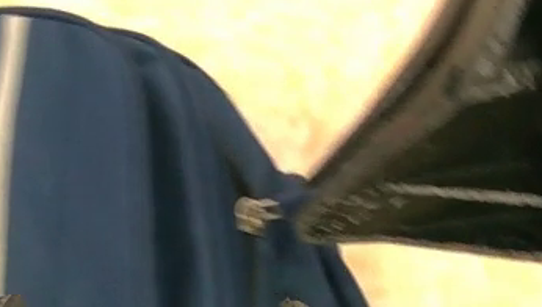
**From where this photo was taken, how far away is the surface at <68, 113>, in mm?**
261 millimeters or so.

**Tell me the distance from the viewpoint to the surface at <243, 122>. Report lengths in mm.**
Estimated at 300 millimeters.

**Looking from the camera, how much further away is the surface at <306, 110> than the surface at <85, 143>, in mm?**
By about 176 millimeters.

